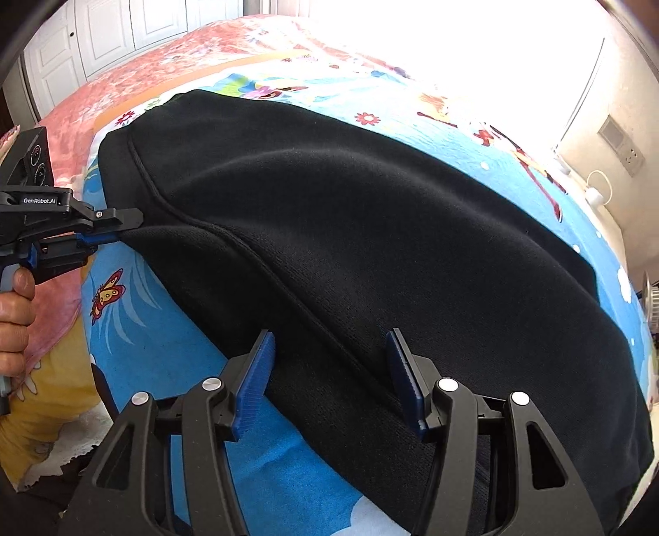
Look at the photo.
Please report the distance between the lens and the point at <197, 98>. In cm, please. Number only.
23.6

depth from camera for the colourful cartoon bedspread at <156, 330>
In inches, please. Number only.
5.3

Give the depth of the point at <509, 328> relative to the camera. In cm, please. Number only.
12.2

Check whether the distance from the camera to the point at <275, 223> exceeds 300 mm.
No.

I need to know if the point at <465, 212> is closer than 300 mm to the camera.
Yes.

